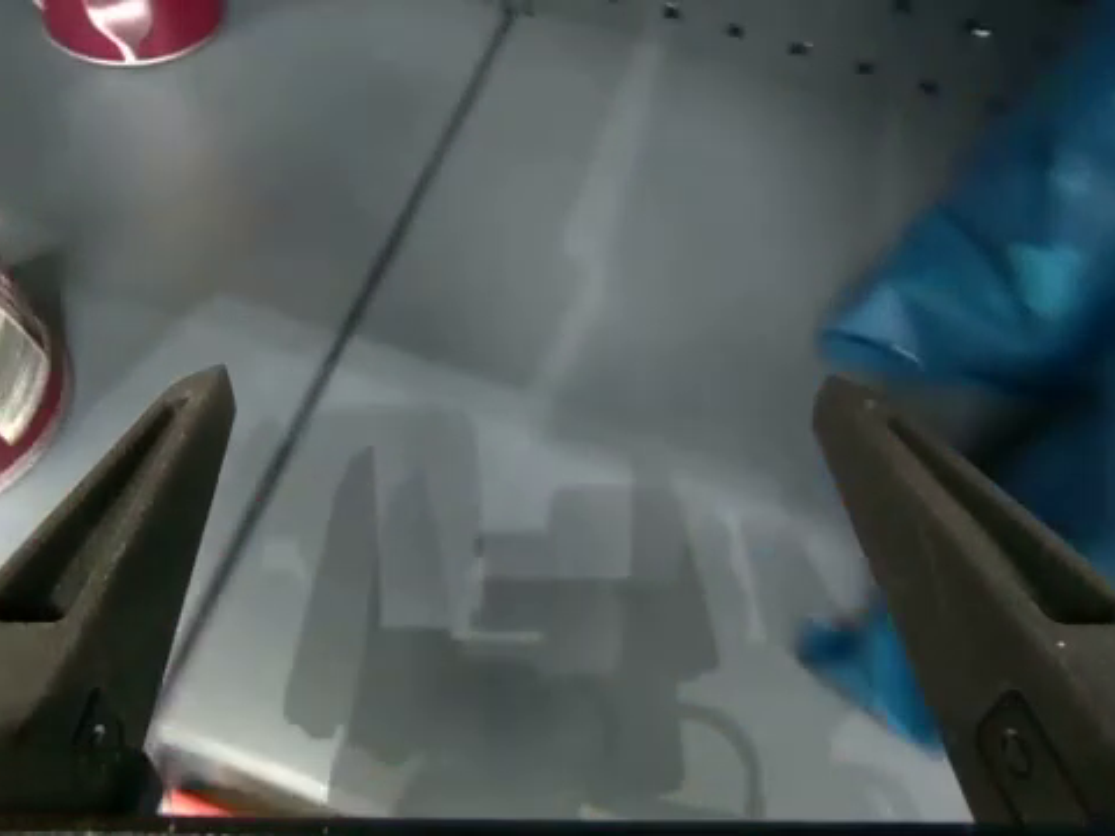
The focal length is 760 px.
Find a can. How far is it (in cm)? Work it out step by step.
Position in the image: (119, 33)
Edges: (49, 32), (212, 32)
Size in pixels = 212 − 49 = 163 px
Physical size ≈ 5.8 cm
Depth = focal length × physical size / size in pixels = 760 × 5.8 / 163 = 27.0 cm
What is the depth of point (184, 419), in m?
0.11
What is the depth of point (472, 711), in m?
0.19
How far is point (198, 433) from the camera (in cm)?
10.7
